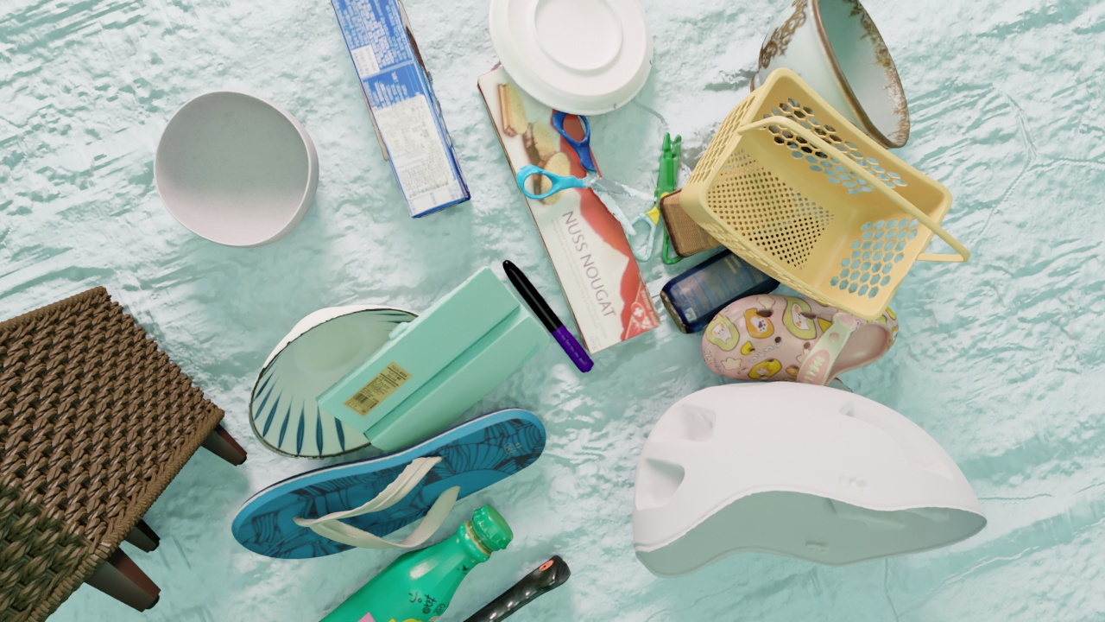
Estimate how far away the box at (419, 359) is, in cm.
70.8
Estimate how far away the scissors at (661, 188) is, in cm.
75.4
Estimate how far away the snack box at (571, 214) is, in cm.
73.2
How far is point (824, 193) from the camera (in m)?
0.555
